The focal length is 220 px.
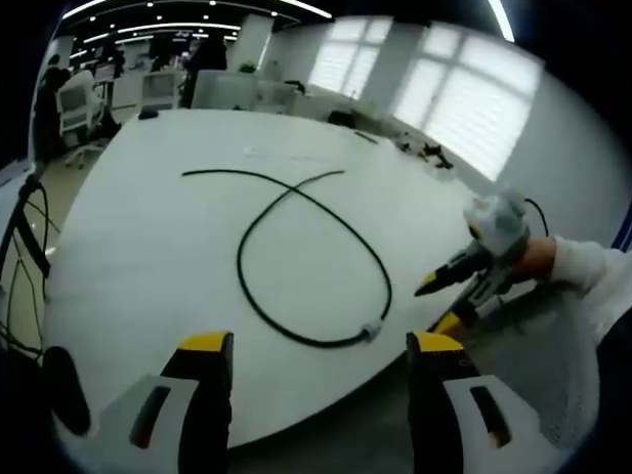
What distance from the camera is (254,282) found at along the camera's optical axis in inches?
10.82

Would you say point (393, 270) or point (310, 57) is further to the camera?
point (310, 57)

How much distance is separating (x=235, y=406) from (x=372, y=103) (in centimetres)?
343.8

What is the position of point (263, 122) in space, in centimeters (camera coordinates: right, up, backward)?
(-23.9, 52.2, -87.0)

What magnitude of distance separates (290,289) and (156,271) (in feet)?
0.613

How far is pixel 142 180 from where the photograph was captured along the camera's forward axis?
0.337m

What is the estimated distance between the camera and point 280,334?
9.13 inches

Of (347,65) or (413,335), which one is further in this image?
(347,65)

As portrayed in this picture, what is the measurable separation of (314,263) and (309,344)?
0.133 metres

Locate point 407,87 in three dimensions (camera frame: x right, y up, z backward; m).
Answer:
(1.202, 1.985, -2.186)

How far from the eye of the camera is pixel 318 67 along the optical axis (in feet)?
10.963

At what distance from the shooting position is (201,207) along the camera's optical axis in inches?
13.52

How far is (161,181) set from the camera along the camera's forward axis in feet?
1.164

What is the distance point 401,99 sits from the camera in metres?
2.323

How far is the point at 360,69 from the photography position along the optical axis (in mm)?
2661

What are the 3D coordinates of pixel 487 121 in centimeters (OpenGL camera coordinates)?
(184.4, 125.3, -153.7)

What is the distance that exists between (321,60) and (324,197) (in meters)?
4.352

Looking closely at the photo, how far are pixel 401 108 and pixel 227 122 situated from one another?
2.528 m

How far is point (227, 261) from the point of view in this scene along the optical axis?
0.283m

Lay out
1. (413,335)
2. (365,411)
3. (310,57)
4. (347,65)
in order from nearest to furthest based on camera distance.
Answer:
(413,335) → (365,411) → (347,65) → (310,57)

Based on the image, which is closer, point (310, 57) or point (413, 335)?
point (413, 335)

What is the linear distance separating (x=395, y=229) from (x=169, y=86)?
2469mm

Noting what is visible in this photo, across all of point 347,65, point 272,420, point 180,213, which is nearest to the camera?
point 272,420
